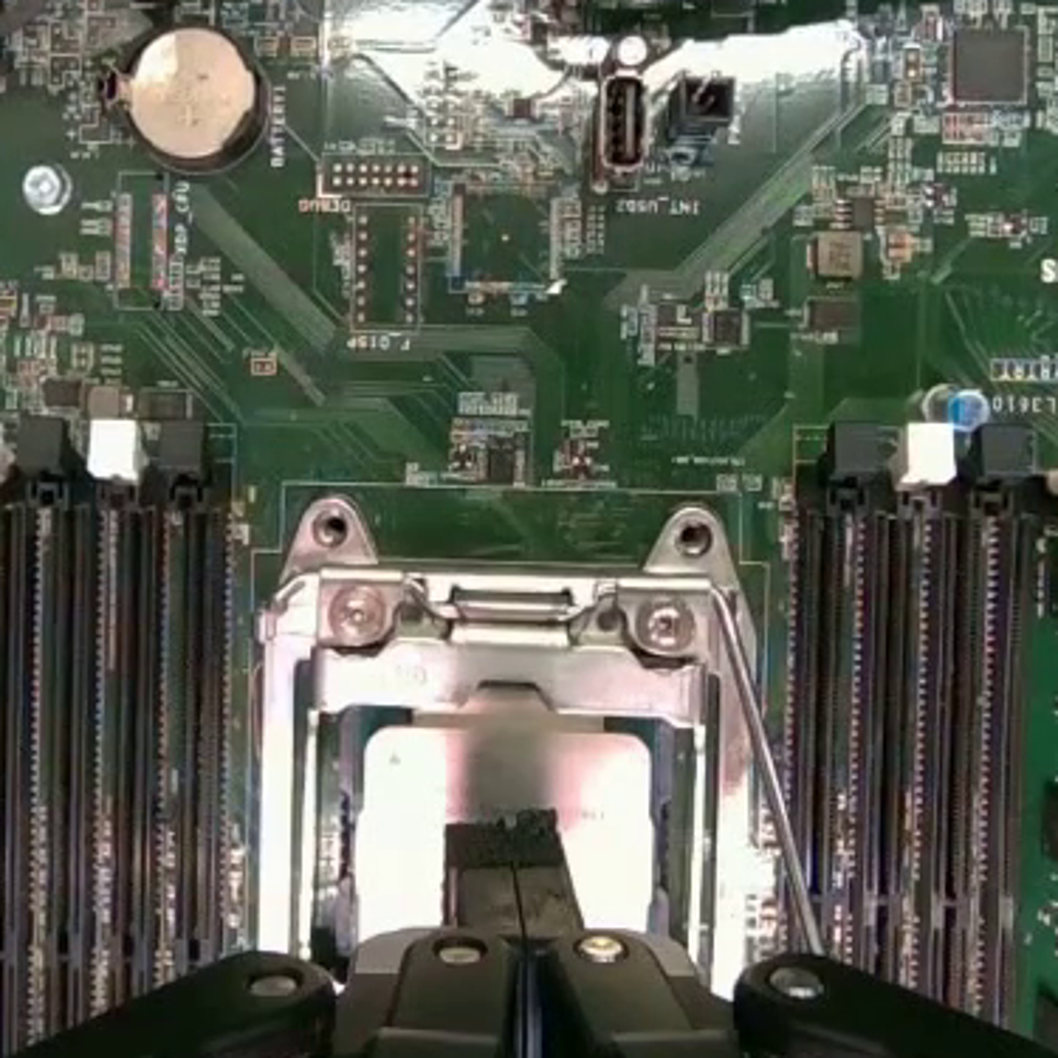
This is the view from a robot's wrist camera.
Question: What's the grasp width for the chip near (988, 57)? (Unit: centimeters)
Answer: I'd put it at 1.1 cm.

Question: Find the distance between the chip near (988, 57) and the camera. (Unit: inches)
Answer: Close to 6.7 in.

